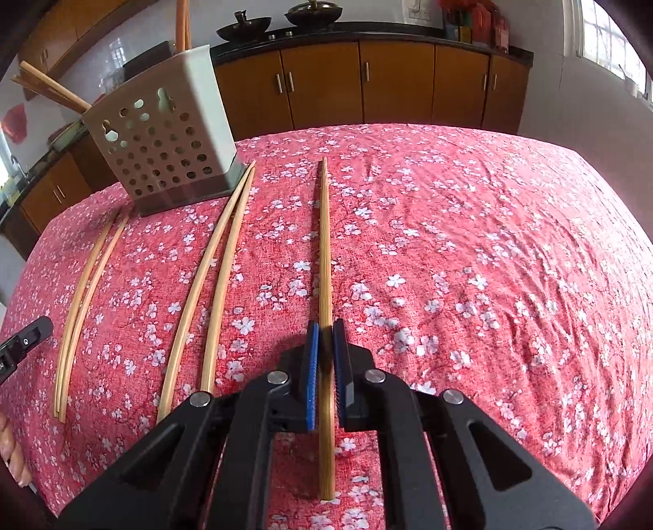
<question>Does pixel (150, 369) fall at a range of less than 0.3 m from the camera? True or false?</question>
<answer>True</answer>
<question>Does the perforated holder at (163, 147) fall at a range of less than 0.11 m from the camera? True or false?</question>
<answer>False</answer>
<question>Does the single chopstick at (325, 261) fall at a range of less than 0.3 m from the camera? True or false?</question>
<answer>True</answer>
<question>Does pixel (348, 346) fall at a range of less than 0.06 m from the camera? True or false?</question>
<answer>False</answer>
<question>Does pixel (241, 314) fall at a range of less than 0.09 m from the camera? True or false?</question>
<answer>False</answer>
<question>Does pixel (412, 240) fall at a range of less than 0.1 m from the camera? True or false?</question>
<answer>False</answer>
